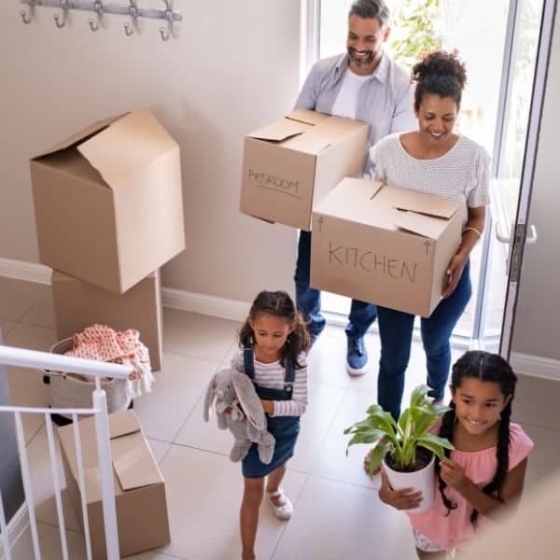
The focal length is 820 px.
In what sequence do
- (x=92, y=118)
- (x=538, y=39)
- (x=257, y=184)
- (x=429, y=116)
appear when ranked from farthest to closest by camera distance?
(x=92, y=118) > (x=257, y=184) > (x=429, y=116) > (x=538, y=39)

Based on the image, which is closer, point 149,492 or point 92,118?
point 149,492

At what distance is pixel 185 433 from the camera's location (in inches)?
112

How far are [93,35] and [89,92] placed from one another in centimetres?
23

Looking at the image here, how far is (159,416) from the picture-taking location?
116 inches

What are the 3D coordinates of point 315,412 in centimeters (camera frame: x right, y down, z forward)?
(13, 48, 296)

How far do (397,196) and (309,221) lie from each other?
1.18 feet

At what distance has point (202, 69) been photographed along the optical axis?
3.05 meters

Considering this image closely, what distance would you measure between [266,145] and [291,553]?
48.4 inches

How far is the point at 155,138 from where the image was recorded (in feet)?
9.73

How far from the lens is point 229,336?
340cm

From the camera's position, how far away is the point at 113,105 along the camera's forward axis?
323cm

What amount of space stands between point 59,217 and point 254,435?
119cm

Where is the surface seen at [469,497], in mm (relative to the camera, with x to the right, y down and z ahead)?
(402, 462, 1738)

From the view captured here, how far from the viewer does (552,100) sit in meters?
2.14

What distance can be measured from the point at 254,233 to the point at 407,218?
1.19 meters

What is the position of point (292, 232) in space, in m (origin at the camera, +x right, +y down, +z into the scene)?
(0.05, -0.19, 3.23)

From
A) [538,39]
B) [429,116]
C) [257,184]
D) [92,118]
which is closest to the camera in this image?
[538,39]

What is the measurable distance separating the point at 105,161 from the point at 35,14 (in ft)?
2.75

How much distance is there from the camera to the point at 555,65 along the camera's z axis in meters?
2.00

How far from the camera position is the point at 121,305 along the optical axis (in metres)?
3.04

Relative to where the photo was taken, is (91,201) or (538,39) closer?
(538,39)

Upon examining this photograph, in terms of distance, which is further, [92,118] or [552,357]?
[92,118]
